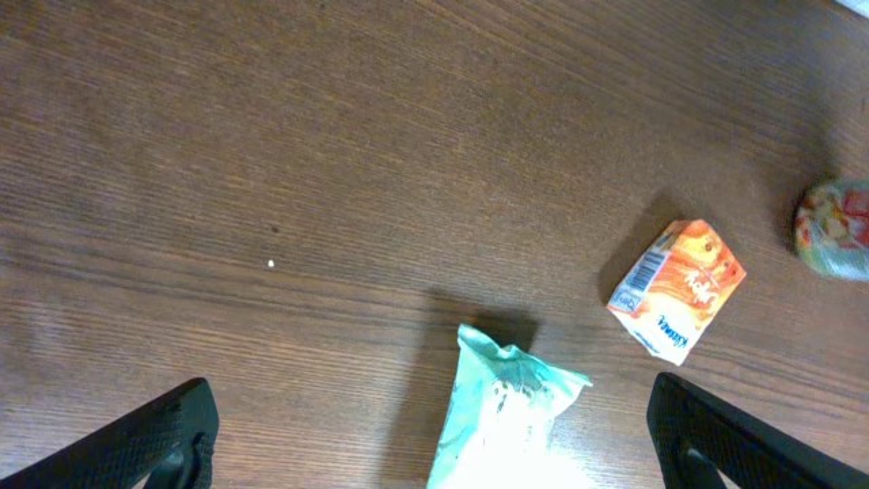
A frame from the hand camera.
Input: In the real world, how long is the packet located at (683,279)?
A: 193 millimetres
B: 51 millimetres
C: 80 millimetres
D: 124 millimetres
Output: C
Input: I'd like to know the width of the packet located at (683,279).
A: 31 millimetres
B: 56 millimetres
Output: B
